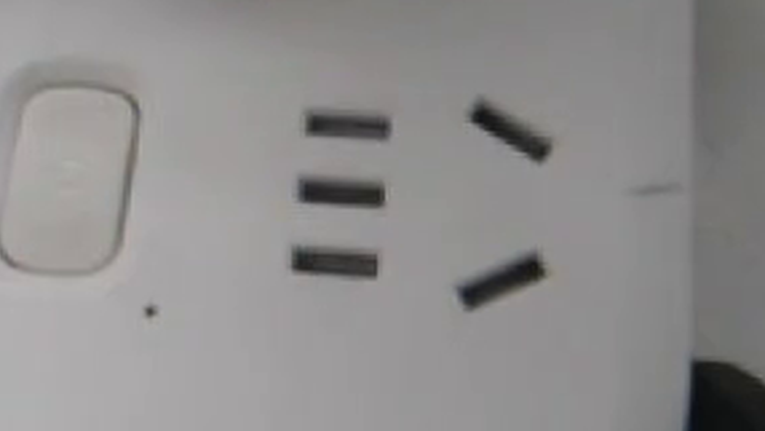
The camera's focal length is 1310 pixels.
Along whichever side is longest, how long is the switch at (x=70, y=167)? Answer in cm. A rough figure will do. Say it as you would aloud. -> Two centimetres
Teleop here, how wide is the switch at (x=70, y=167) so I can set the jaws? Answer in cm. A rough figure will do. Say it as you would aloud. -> One centimetre
